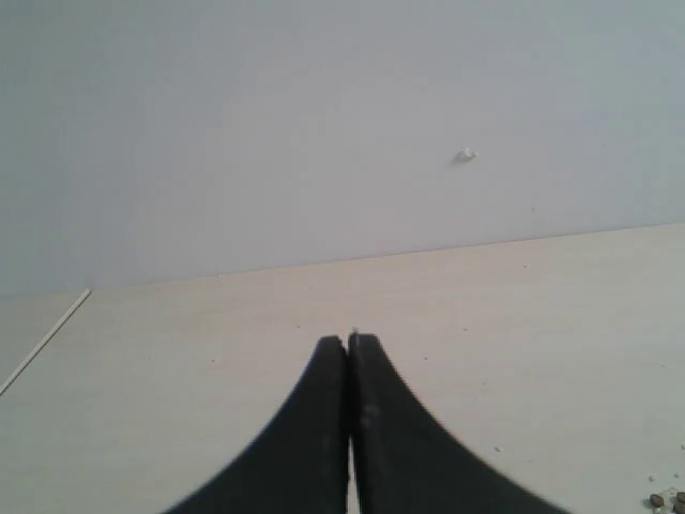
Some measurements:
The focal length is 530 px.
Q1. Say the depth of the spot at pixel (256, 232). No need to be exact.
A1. About 0.70 m

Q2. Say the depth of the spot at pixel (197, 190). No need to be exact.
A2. About 0.67 m

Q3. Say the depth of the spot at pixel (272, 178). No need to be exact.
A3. About 0.66 m

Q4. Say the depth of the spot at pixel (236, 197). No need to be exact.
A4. About 0.67 m

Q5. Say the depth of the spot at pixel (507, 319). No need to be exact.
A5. About 0.54 m

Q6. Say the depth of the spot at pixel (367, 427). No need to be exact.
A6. About 0.08 m

